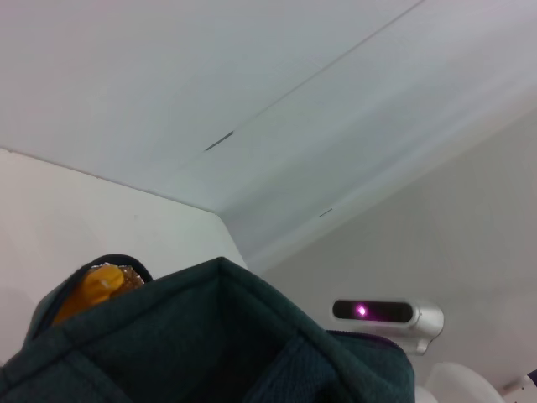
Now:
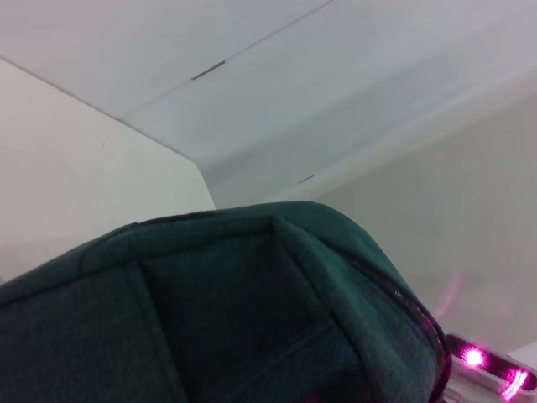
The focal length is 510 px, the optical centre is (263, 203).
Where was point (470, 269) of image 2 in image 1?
[494, 285]
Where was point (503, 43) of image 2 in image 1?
[491, 74]
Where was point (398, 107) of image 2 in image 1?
[400, 142]
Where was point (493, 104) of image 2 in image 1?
[496, 124]
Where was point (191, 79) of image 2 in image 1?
[205, 150]
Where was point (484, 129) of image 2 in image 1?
[492, 147]
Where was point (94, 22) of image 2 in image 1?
[120, 122]
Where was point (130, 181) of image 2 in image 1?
[160, 245]
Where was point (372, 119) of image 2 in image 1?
[378, 155]
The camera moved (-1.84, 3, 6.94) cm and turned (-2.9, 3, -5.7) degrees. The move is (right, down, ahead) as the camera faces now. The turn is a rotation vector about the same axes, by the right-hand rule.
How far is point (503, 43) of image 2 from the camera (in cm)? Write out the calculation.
Same point in image 1: (491, 74)
Lens distortion: small
Corrected for the turn = (491, 74) rotated by (2.9, -3, 5.7) degrees = (475, 71)
Disparity in x = 475 - 503 = -28 px
Pixels from centre = 475 - 263 = 212 px
Depth = (focal length * move right - pixels from centre * move ahead) / disparity = (510 * (-1.84) - 212 * 6.94) / (-28) = (-938.4 - 1471.28) / (-28) = -2409.68 / (-28) = 86.1 cm
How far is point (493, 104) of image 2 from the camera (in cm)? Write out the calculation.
Same point in image 1: (496, 124)
Lens distortion: small
Corrected for the turn = (496, 124) rotated by (2.9, -3, 5.7) degrees = (474, 121)
Disparity in x = 474 - 493 = -19 px
Pixels from centre = 474 - 263 = 211 px
Depth = (focal length * move right - pixels from centre * move ahead) / disparity = (510 * (-1.84) - 211 * 6.94) / (-19) = (-938.4 - 1464.34) / (-19) = -2402.74 / (-19) = 126.5 cm
